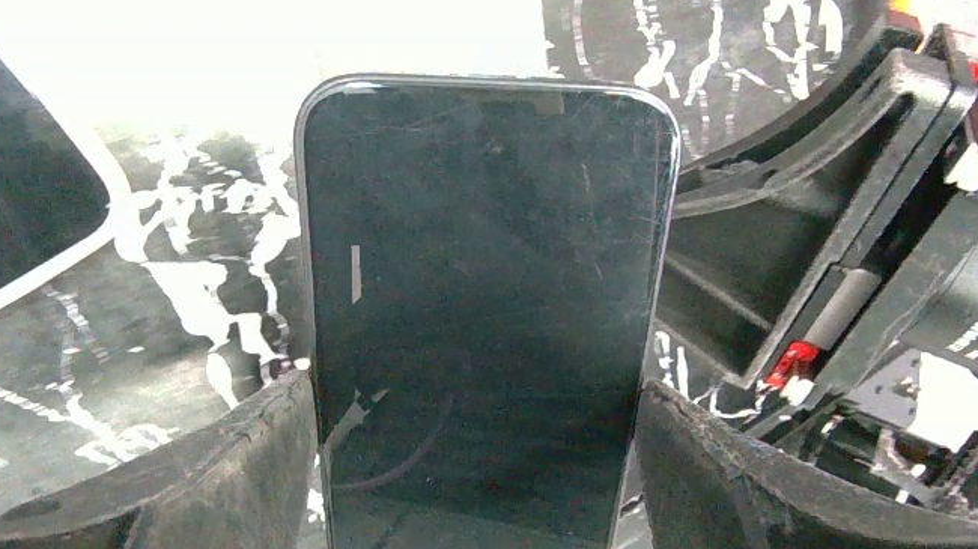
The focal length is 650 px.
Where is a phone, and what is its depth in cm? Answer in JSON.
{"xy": [486, 187], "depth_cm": 12.0}
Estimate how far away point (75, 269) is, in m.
0.18
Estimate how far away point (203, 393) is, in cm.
20.9
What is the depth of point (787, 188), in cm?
16.7
